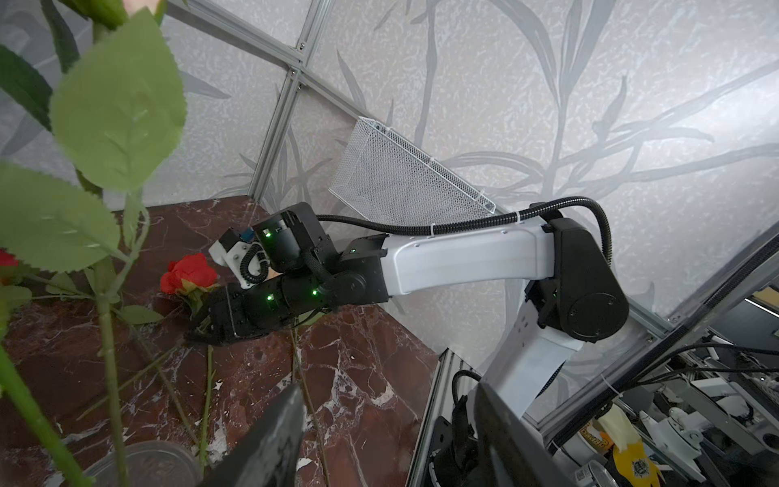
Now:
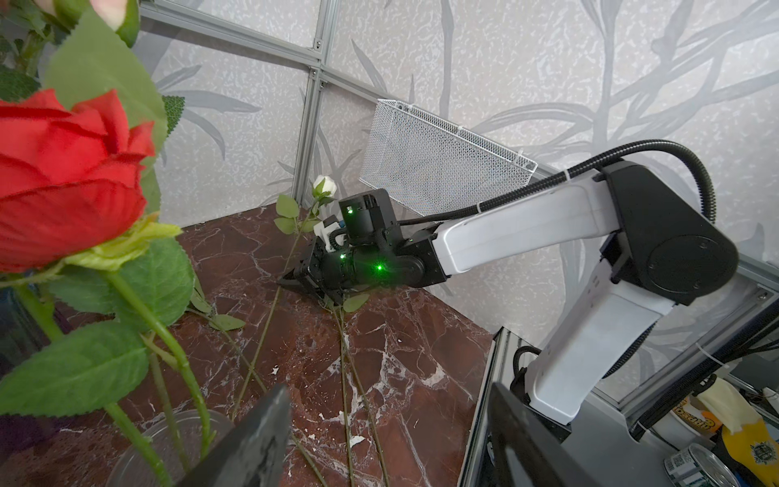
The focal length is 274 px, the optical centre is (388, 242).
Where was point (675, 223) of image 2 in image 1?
moved
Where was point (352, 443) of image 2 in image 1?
[298, 466]
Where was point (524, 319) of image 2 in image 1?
[467, 342]
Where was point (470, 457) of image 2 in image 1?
[412, 477]
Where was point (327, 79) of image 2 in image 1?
[306, 82]
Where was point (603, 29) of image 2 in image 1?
[559, 102]
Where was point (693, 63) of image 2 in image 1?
[619, 147]
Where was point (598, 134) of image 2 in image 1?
[546, 189]
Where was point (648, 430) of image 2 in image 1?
[559, 448]
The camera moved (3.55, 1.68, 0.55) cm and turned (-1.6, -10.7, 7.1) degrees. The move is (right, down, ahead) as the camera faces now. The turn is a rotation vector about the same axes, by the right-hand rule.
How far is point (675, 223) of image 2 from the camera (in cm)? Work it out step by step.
Same point in image 1: it moved, so can't triangulate
Depth by eye ≈ 22.3 cm
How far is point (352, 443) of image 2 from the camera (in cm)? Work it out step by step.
Same point in image 1: (298, 466)
Lens distortion: small, but non-square pixels can throw off triangulation
Depth by eye ≈ 39.0 cm
